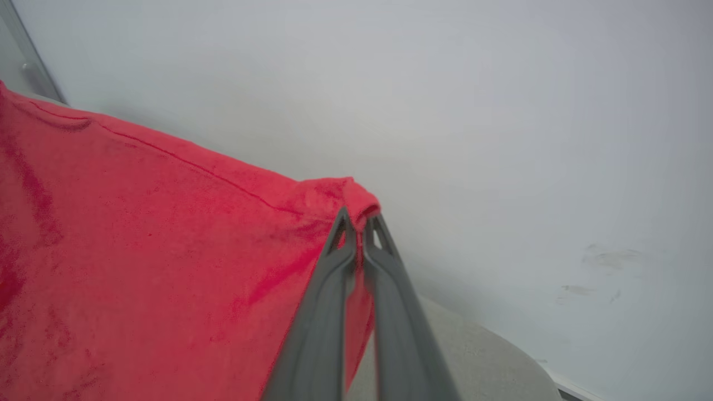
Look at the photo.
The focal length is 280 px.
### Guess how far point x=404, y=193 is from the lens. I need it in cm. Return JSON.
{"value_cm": 49.0}

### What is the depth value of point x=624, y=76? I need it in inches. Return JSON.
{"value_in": 10.7}

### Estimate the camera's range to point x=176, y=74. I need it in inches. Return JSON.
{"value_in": 21.1}

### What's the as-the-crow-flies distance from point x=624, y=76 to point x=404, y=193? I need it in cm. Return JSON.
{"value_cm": 31.6}

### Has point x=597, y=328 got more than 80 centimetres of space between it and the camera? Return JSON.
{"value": false}

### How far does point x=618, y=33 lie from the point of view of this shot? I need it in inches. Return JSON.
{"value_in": 10.0}

